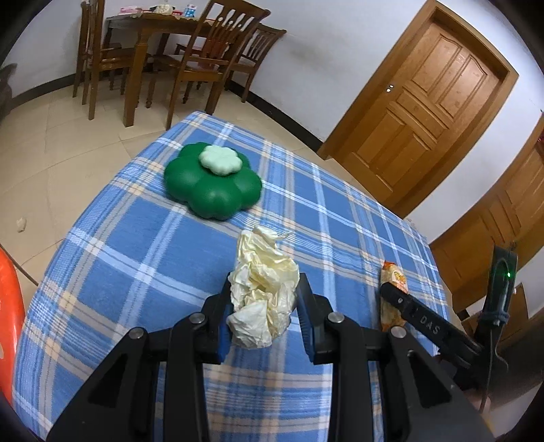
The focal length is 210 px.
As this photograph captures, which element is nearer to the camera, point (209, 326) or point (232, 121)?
point (209, 326)

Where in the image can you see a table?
(152, 23)

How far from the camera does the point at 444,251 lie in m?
1.566

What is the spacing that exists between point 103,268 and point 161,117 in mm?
1494

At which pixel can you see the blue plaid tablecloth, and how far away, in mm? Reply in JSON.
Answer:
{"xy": [135, 258], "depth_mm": 126}

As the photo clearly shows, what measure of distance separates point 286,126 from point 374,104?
2.902 ft

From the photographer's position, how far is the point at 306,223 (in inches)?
9.19

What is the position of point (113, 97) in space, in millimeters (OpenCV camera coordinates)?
(-1294, -1058, 1113)

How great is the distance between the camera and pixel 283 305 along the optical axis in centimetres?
9.2

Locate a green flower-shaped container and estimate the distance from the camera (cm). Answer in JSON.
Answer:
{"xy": [213, 181], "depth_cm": 16.9}

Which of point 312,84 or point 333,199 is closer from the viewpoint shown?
point 333,199

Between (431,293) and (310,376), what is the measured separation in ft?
0.986

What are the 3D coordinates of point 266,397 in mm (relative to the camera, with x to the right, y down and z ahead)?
(-2, 117, 106)

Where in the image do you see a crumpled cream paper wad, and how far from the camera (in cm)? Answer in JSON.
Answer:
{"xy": [263, 295], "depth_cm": 9.5}

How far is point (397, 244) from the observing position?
310 millimetres

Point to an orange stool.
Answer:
[8, 322]

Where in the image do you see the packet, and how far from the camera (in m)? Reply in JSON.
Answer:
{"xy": [391, 315], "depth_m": 0.178}

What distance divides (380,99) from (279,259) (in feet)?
6.563

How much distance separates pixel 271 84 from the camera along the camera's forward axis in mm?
1741

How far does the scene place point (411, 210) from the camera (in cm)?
149.8

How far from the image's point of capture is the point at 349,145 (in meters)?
1.806

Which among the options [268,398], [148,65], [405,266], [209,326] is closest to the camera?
[209,326]

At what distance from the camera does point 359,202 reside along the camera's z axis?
33.2 centimetres
